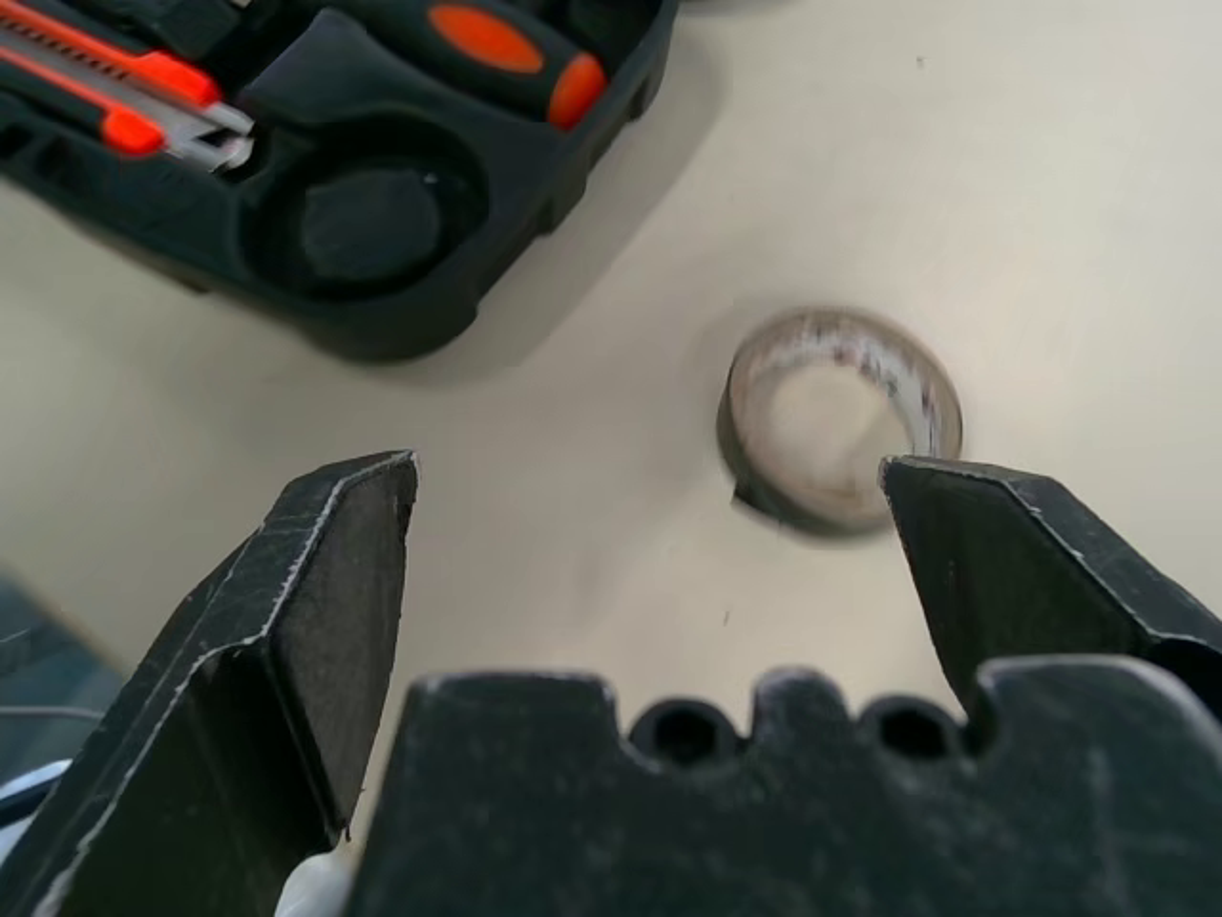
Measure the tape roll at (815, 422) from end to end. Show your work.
Physical size ≈ 5.5 cm
Edge pixels: (718, 422), (961, 422)
Size in the image = 961 - 718 = 243 px
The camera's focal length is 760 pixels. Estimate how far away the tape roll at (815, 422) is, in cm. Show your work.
Depth = focal length × physical size / size in the image = 760 × 5.5 / 243 = 17.2 cm
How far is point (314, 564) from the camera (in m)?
0.066
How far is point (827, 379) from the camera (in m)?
0.180
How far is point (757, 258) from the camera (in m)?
0.200
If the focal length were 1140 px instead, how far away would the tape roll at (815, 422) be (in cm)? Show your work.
Depth = focal length × physical size / size in the image = 1140 × 5.5 / 243 = 25.8 cm
